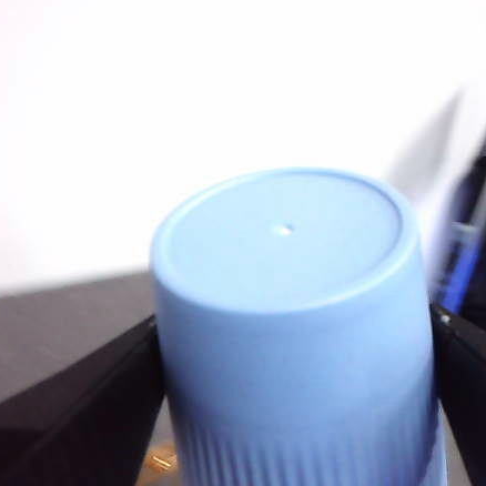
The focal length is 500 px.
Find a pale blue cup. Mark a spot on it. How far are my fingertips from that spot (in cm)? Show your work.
Where the fingertips would meet: pixel (299, 322), depth ≈ 13.3 cm
Pale blue cup: pixel (293, 316), depth ≈ 8.6 cm
Forward = object depth − fingertip depth = 8.6 − 13.3 = -4.7 cm
Right of the fingertips ≈ -0.1 cm
Down from the fingertips ≈ -1.0 cm
Distance = √(forward² + right² + down²) = √((-4.7)² + (-0.1)² + (-1.0)²) = 4.8 cm
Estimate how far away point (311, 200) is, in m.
0.111
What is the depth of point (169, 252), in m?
0.101
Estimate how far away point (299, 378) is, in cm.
9.0
